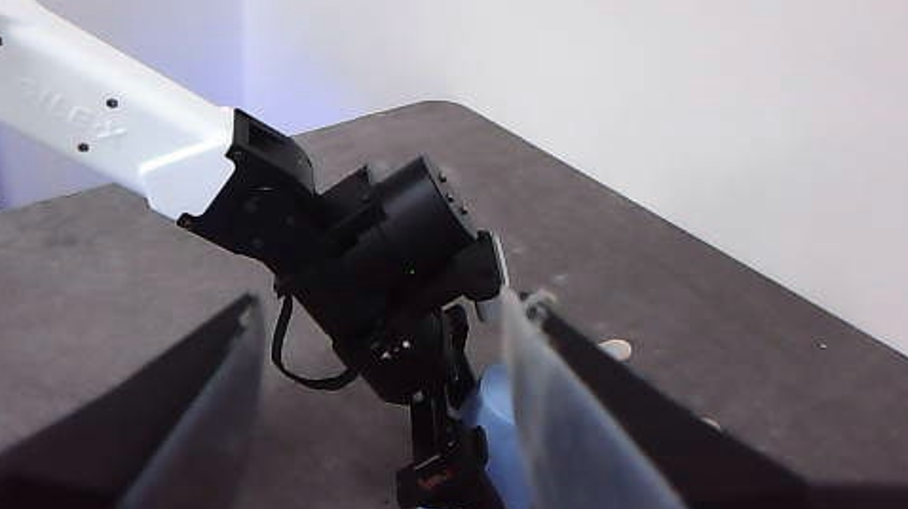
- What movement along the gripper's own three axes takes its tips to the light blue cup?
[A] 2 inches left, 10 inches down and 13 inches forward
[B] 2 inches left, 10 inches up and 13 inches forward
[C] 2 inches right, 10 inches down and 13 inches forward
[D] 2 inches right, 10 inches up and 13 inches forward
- [C]
